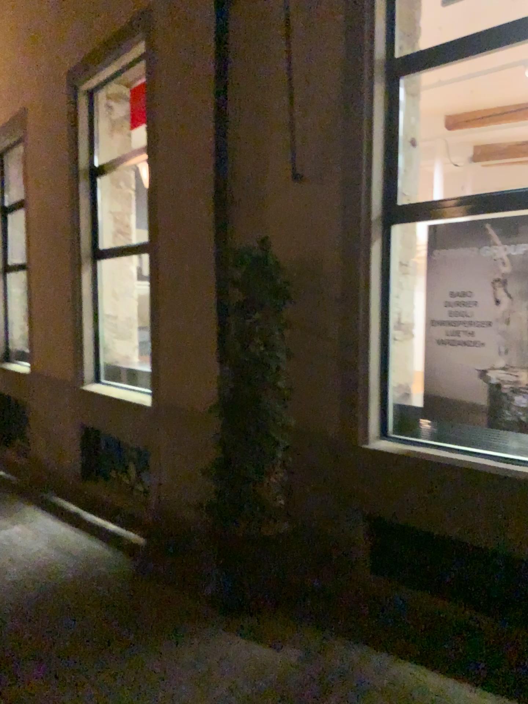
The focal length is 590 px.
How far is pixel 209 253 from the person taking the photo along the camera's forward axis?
435cm

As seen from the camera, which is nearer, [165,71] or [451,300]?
[451,300]

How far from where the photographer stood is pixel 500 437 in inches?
124

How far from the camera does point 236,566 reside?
11.2ft

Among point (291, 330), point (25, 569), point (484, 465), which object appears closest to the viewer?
point (484, 465)

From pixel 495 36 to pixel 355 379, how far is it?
77.9 inches

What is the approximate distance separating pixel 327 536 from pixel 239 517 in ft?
1.97

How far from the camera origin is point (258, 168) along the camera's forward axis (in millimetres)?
3959

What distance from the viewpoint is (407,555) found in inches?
135

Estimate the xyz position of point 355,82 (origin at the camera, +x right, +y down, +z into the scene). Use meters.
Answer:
(0.53, -1.52, 3.43)

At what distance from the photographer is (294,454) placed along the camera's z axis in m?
3.72

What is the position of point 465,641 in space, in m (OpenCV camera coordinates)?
(1.00, 1.47, 2.93)

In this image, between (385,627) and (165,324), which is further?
(165,324)

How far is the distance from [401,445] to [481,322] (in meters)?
0.84

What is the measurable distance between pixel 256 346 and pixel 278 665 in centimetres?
165

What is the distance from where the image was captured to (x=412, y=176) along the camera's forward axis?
4.05 meters

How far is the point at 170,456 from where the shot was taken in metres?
4.71

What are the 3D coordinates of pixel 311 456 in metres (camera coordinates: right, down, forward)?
(0.30, 0.70, 3.71)

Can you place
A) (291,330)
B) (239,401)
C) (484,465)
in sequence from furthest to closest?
1. (291,330)
2. (239,401)
3. (484,465)

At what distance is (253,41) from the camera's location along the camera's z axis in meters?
3.94

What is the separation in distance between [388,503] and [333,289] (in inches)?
51.2

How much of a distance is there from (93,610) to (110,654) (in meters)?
0.52
